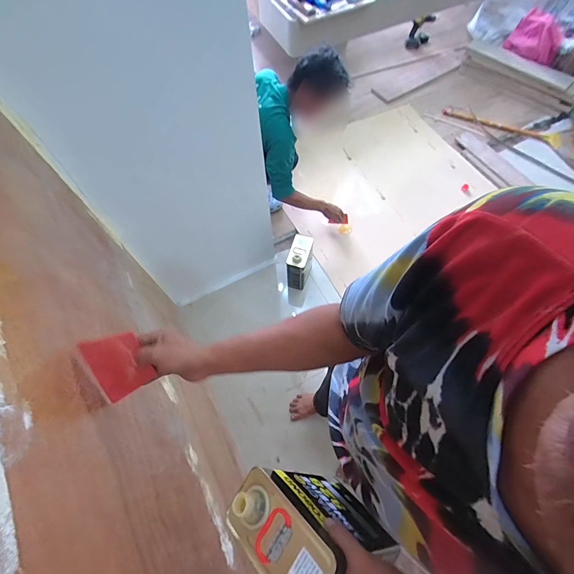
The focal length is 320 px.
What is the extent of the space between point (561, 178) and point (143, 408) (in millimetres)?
2185

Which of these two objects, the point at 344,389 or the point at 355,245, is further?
the point at 355,245

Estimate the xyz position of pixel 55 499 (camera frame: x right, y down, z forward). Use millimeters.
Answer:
(-229, 210, 315)

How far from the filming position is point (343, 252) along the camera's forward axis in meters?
1.831

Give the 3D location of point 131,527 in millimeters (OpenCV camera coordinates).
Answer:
(-199, 308, 408)

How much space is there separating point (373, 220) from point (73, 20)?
1.502m

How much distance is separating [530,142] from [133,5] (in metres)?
2.011

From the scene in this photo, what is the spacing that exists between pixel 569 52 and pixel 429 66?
27.91 inches

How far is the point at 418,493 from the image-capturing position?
0.276 meters

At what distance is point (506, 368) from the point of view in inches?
7.14

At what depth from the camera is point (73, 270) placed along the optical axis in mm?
600

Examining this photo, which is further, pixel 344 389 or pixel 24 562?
pixel 344 389

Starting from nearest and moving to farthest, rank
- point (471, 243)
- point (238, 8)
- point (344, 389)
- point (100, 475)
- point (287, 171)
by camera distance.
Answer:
point (471, 243)
point (100, 475)
point (344, 389)
point (238, 8)
point (287, 171)

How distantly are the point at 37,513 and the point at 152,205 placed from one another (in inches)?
47.05

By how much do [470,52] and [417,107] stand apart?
21.47 inches

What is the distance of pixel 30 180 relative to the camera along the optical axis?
60.3 cm

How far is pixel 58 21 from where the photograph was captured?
2.938 feet

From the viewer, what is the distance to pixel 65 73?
3.175 feet

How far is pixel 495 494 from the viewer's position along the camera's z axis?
17.7 cm

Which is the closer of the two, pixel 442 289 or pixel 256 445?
pixel 442 289

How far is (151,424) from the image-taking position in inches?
24.33

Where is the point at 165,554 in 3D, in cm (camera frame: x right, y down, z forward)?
(-17.3, 38.2, 45.5)

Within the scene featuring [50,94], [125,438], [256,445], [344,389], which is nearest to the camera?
[125,438]
